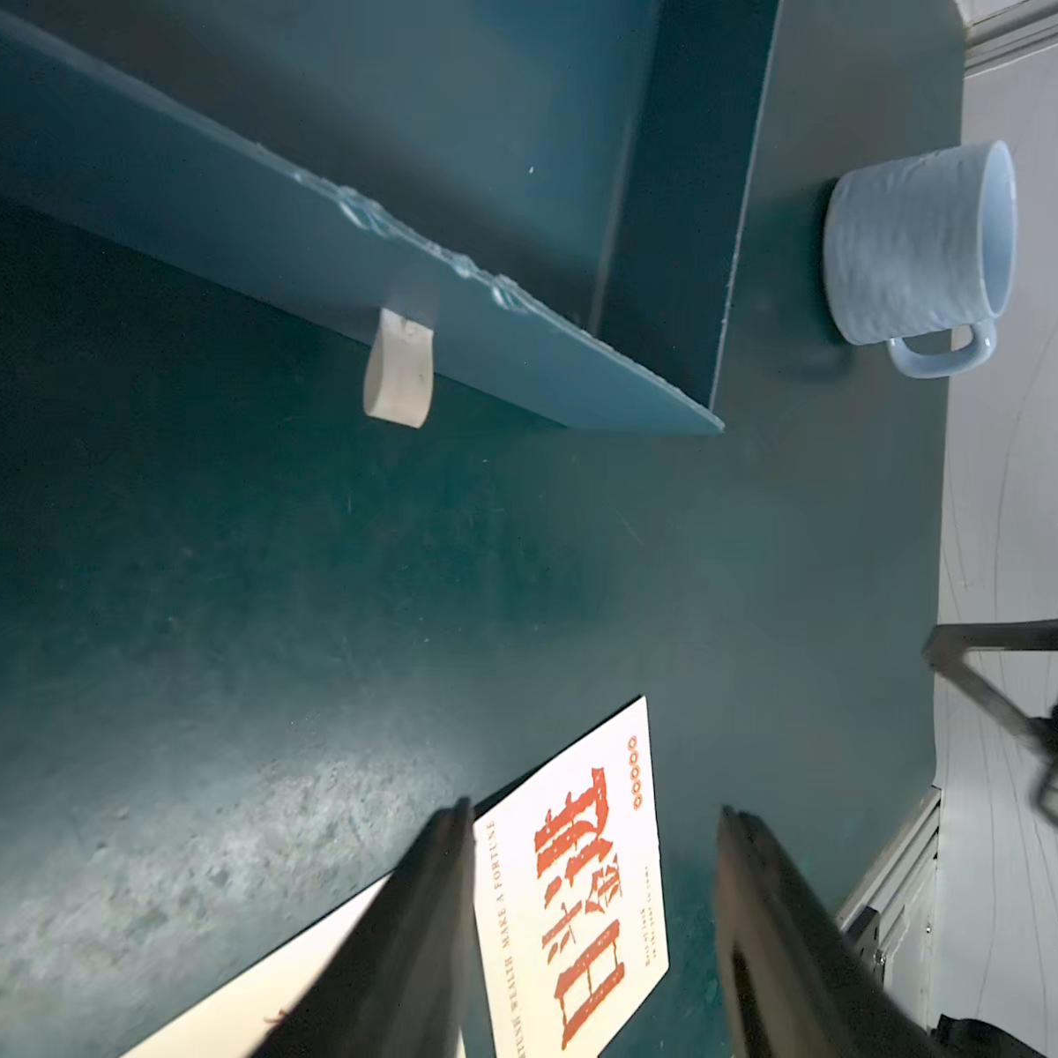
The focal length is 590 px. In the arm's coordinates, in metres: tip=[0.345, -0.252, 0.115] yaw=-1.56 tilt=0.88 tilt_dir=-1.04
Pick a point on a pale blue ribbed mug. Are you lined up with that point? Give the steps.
Pale blue ribbed mug: pixel (918, 244)
Spot straight below the gripper: (333, 685)
Error right in the picture ~ 0.297 m
Error up in the picture ~ 0.171 m
Picture right, in the arm's axes = (cos(yaw), sin(yaw)) = (cos(-1.56), sin(-1.56)) = (0.011, -1.000)
Picture up, in the arm's axes = (-sin(yaw), cos(yaw)) = (1.000, 0.011)
Move = error right * picture right + error up * picture up = 0.297 * (0.011, -1.000) + 0.171 * (1.000, 0.011) = (0.174, -0.295) m
Goal = tip + move = (0.345, -0.252) + (0.174, -0.295) = (0.519, -0.547) m
Length of the move = sqrt(0.174**2 + (-0.295)**2) = 0.342 m
Lined up (within 0.02 m)? 0.342 >= 0.02, so no
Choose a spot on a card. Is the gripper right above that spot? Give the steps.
Card: pixel (570, 923)
Spot straight below the gripper: (333, 685)
Error right in the picture ~ 0.093 m
Error up in the picture ~ -0.119 m
Picture right, in the arm's axes = (cos(yaw), sin(yaw)) = (cos(-1.56), sin(-1.56)) = (0.011, -1.000)
Picture up, in the arm's axes = (-sin(yaw), cos(yaw)) = (1.000, 0.011)
Move = error right * picture right + error up * picture up = 0.093 * (0.011, -1.000) + (-0.119) * (1.000, 0.011) = (-0.118, -0.094) m
Goal = tip + move = (0.345, -0.252) + (-0.118, -0.094) = (0.227, -0.346) m
Length of the move = sqrt((-0.118)**2 + (-0.094)**2) = 0.151 m
Lined up (within 0.02 m)? 0.151 >= 0.02, so no
